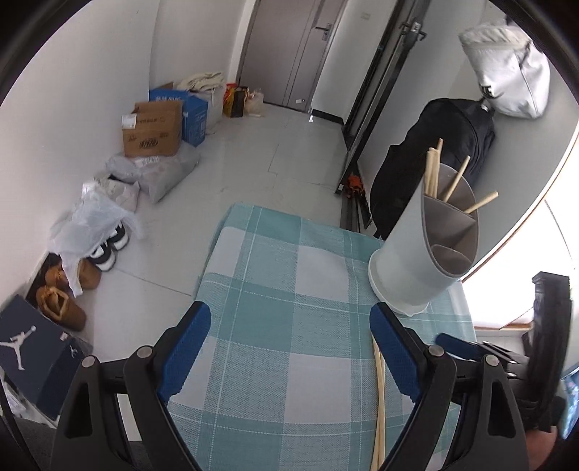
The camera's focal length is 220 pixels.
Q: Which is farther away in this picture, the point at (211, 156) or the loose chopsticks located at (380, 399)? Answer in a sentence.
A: I think the point at (211, 156).
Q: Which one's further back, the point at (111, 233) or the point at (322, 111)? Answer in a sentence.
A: The point at (322, 111) is deeper.
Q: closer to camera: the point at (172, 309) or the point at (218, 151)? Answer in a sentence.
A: The closer one is the point at (172, 309).
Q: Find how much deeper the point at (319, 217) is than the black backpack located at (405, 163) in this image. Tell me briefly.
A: Roughly 49.8 cm farther from the camera.
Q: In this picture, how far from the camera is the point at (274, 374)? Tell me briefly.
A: Roughly 18.9 cm.
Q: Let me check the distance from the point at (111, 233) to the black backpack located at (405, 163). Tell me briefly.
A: Approximately 91.6 cm.
